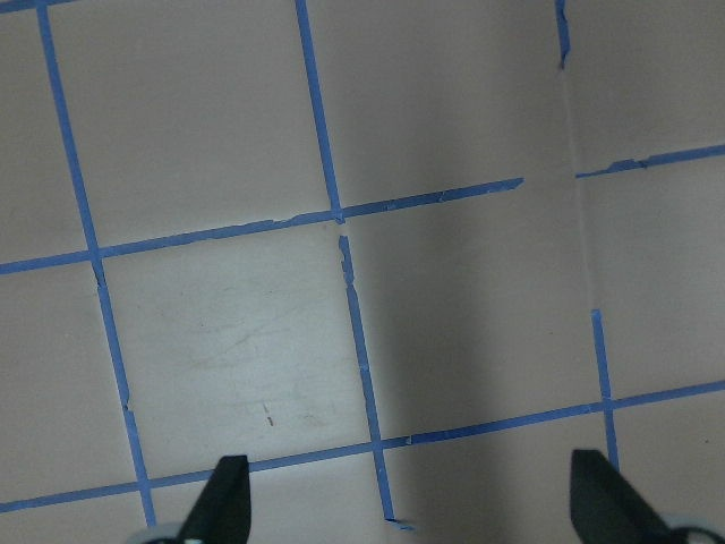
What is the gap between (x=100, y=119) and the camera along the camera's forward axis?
19.79 inches

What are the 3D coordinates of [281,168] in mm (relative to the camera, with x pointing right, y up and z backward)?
(-82, 103, -512)

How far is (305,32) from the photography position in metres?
0.50

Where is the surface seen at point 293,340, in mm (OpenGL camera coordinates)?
(-72, -67, -528)

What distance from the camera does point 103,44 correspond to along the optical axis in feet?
1.63

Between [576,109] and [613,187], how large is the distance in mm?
86

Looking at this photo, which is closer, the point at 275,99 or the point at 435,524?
the point at 275,99

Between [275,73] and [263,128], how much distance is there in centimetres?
5.4

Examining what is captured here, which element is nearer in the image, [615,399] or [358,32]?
[358,32]

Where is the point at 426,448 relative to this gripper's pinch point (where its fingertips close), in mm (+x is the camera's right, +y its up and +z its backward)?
(50, -122, -382)

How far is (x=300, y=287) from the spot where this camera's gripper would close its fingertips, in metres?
0.37

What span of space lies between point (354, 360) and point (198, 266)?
180 millimetres

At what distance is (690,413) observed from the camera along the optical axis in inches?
21.51

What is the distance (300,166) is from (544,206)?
0.24m

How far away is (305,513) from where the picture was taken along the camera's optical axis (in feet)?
1.79

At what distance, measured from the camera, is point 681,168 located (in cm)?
52.2

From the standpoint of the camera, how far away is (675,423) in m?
0.55

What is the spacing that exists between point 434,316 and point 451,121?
0.633ft

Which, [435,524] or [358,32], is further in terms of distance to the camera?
[435,524]

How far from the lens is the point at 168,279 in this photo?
519 millimetres

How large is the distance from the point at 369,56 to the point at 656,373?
0.43 metres

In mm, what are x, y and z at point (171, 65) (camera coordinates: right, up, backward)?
(-185, 199, -500)

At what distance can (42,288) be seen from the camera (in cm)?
51.6

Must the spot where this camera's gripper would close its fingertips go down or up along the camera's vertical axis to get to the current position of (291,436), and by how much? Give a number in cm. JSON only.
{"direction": "down", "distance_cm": 10.9}

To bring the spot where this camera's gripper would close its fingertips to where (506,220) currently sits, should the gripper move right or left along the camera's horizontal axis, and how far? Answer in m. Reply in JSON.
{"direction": "right", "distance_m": 0.128}
